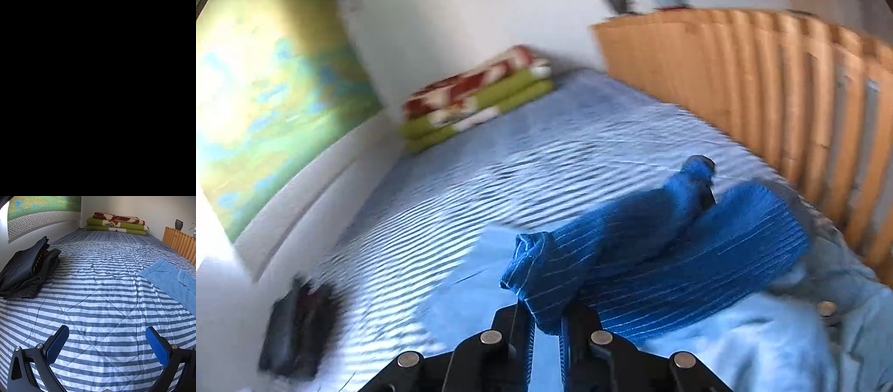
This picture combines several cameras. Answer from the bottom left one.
the light blue cloth located at (171, 280) range from camera ... 11 in
depth margin the surface at (114, 222) over the surface at (66, 273) ... 25 in
the surface at (128, 247) depth ... 20 in
direct distance the light blue cloth located at (171, 280)–the surface at (73, 263) ... 16 in
the surface at (114, 222) to the surface at (66, 273) dist ... 45 in
